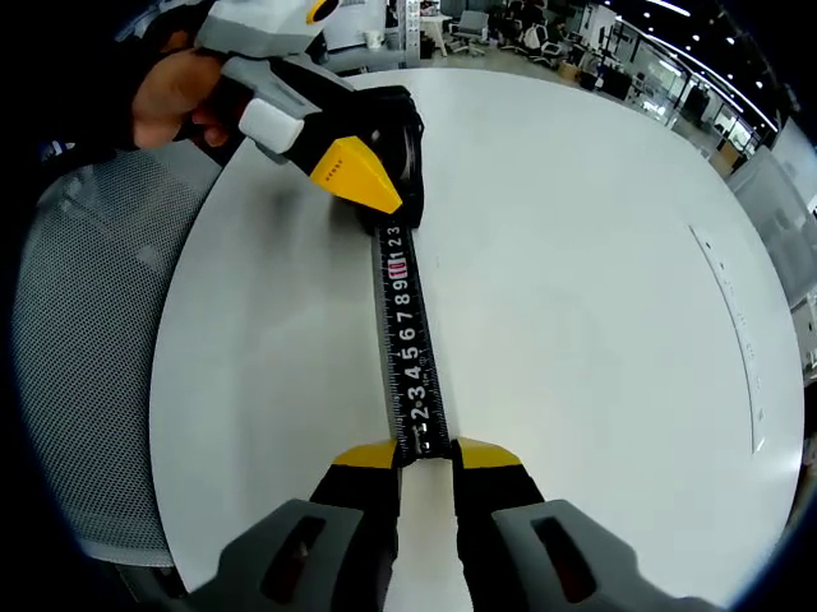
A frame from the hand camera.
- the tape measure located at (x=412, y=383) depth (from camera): 12.5 cm
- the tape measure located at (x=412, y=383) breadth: 2.5 cm
